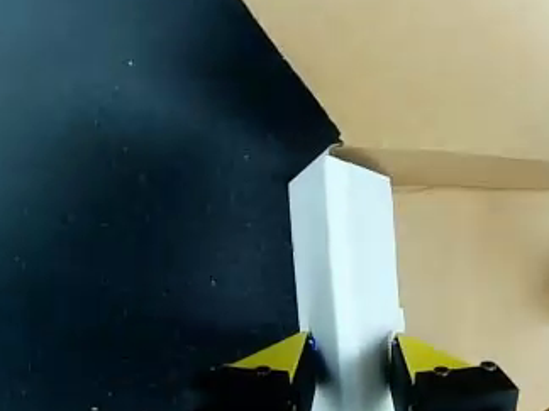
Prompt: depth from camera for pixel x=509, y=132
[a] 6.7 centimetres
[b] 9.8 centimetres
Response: b

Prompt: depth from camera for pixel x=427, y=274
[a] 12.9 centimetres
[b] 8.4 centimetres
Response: a

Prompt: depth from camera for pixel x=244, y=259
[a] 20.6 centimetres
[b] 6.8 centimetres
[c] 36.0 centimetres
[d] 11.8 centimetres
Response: d

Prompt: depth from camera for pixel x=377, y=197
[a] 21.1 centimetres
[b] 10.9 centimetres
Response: b

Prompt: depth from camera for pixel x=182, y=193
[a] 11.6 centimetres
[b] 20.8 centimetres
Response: a

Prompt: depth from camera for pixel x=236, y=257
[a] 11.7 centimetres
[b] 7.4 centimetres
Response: a

